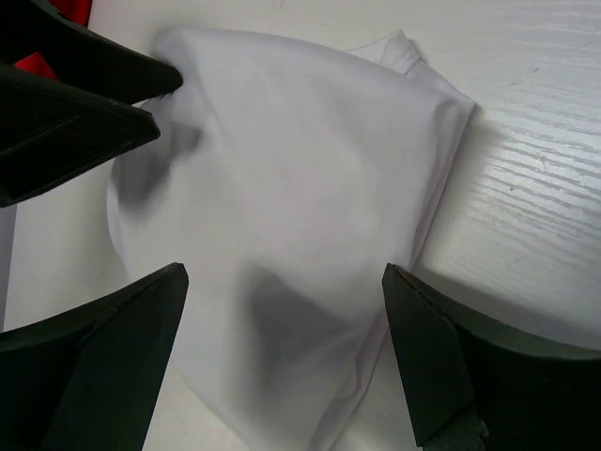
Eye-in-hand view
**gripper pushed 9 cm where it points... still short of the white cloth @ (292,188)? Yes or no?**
no

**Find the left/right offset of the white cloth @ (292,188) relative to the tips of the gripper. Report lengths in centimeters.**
right 0.2 cm

